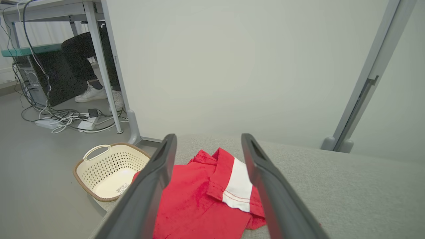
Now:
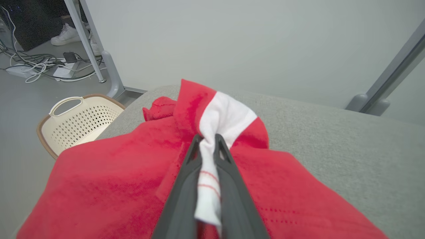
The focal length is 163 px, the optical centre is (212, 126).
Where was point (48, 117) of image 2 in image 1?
[82, 161]
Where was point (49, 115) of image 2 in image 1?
[82, 159]
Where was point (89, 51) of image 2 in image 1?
[113, 109]
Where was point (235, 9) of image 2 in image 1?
[230, 84]
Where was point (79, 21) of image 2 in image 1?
[109, 85]
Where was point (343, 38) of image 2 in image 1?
[305, 99]
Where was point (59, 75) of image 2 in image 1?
[83, 127]
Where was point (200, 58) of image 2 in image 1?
[205, 114]
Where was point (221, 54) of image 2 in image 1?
[221, 112]
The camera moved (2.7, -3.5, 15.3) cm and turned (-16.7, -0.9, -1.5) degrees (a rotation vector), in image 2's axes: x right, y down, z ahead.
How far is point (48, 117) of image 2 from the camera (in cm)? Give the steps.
Same point in image 1: (82, 161)
Lens distortion: too large to triangulate
Estimated depth ~ 54.4 cm
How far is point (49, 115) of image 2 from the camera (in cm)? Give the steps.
Same point in image 1: (82, 159)
Lens distortion: too large to triangulate
Estimated depth ~ 54.6 cm
